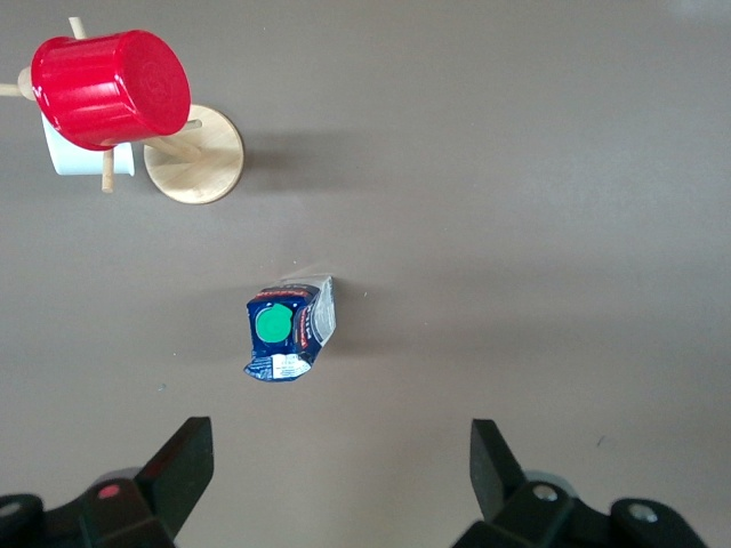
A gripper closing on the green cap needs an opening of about 32 mm.
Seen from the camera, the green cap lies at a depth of 403 mm.
